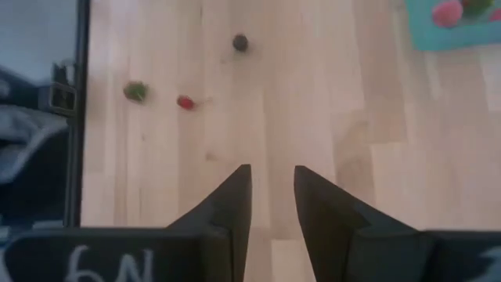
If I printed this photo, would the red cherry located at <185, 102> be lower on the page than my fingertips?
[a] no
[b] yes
a

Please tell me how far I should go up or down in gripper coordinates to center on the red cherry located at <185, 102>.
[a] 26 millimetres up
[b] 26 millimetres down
b

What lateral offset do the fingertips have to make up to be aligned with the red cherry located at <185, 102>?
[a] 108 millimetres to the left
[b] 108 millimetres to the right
a

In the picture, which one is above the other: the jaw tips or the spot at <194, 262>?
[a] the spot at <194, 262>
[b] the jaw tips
b

